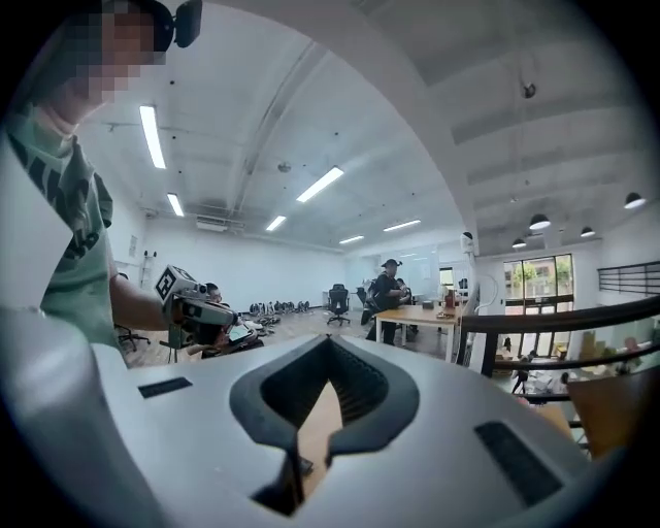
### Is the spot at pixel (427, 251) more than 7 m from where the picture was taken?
No.

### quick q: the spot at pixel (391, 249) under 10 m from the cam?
Yes.

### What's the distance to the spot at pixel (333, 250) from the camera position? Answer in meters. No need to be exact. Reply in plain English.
I'd estimate 6.9 m.

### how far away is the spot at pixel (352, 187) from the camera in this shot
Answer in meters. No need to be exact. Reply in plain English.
It's about 3.9 m away.

